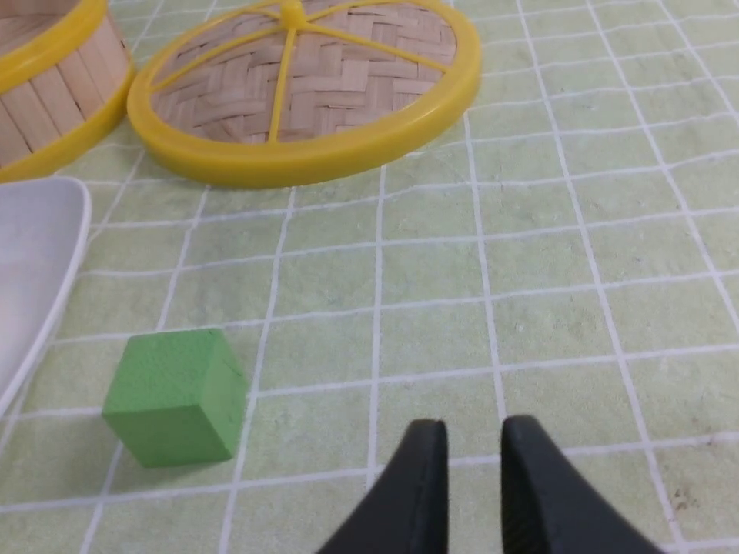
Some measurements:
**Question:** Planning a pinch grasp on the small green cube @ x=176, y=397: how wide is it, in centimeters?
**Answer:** 5.1 cm.

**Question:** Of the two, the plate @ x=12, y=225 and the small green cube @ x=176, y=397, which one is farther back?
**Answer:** The plate.

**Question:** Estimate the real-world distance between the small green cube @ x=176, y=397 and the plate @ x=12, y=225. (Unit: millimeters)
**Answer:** 193 mm.

